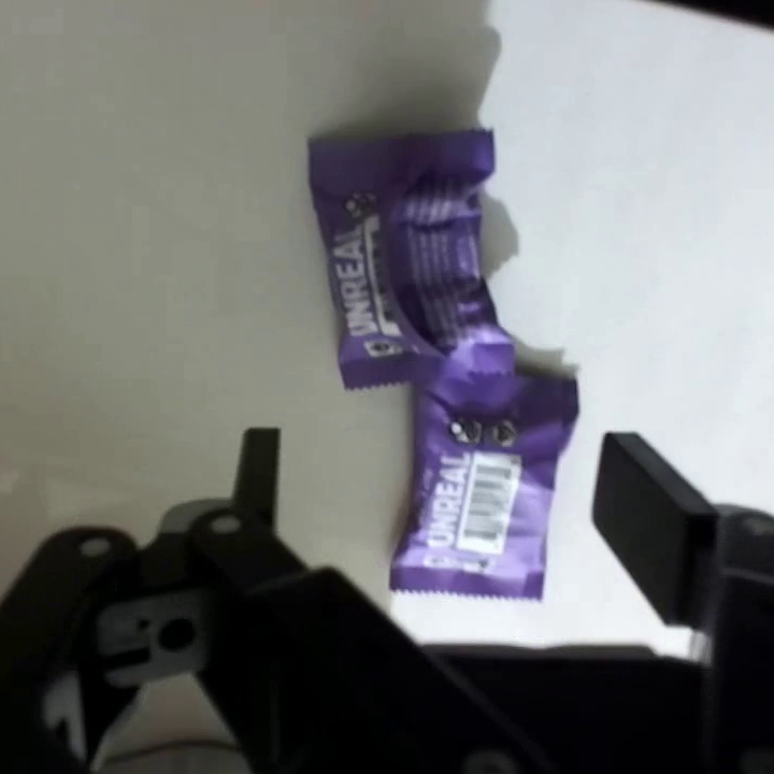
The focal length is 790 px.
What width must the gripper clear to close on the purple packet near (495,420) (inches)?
Around 1.6 inches across.
